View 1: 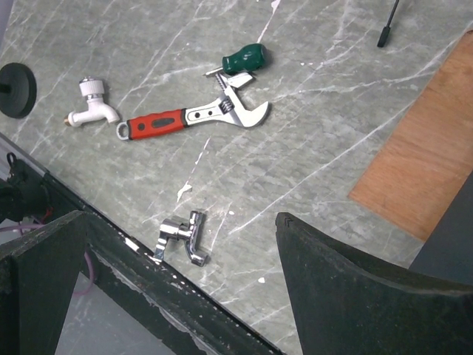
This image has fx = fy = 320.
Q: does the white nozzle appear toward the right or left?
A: left
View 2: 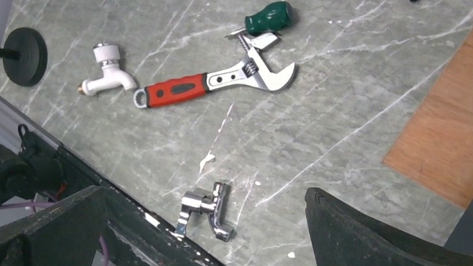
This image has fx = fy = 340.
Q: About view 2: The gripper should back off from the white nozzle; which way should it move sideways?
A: right
